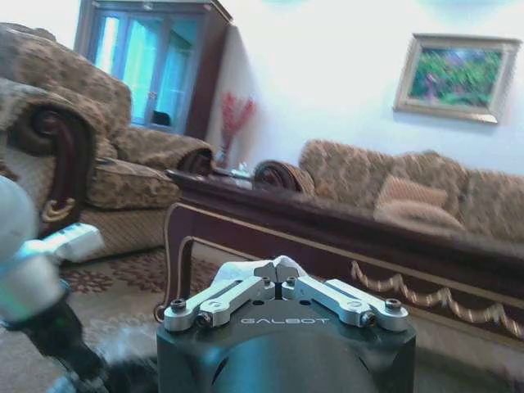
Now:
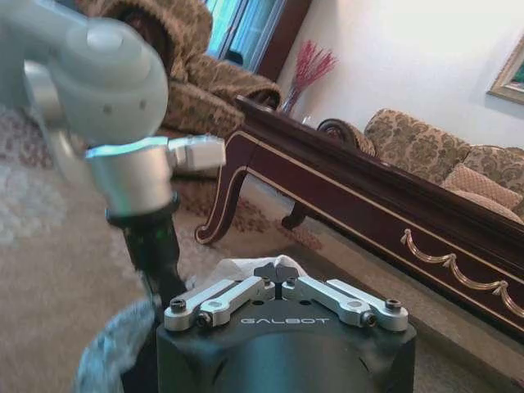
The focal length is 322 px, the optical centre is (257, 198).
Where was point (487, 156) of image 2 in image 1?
[409, 165]
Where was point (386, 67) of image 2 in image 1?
[303, 102]
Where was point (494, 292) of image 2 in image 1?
[442, 305]
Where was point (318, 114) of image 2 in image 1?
[252, 156]
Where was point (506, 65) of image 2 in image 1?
[402, 81]
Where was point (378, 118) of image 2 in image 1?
[308, 149]
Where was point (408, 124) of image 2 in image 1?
[335, 151]
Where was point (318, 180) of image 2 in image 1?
[263, 235]
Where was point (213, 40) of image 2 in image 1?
[136, 108]
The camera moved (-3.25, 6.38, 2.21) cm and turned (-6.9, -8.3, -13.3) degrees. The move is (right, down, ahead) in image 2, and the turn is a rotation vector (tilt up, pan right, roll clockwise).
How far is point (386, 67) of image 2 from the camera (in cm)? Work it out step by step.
In image 1: (303, 102)
Lens distortion: small
With the camera's turn undone = (303, 102) rotated by (6.9, 8.3, 13.3) degrees = (382, 74)
Shift in y = 74 − 67 = 7 px, too small to triangulate
Depth by eye ≈ 284.8 cm
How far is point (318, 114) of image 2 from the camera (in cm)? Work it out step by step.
In image 1: (252, 156)
Lens distortion: small
With the camera's turn undone = (252, 156) rotated by (6.9, 8.3, 13.3) degrees = (314, 121)
Shift in y = 121 − 114 = 7 px, too small to triangulate
Depth by eye ≈ 314.3 cm
